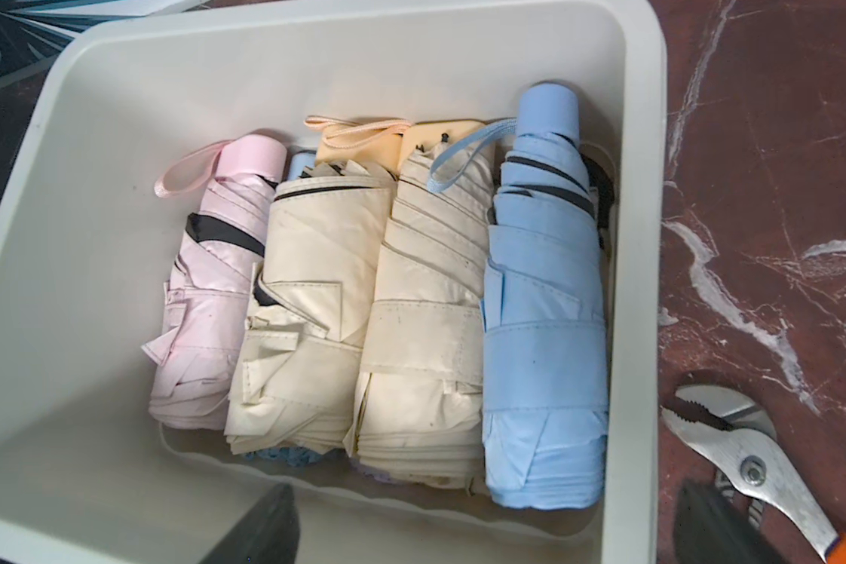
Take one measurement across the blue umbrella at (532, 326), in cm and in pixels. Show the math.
True span ≈ 17.0 cm
Edge pixels: (499, 121), (562, 507)
Span in pixels = sqrt((562 - 499)^2 + (507 - 121)^2) = 391 px
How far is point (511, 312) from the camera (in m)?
0.190
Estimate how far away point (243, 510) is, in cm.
22.9
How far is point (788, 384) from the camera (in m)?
0.258
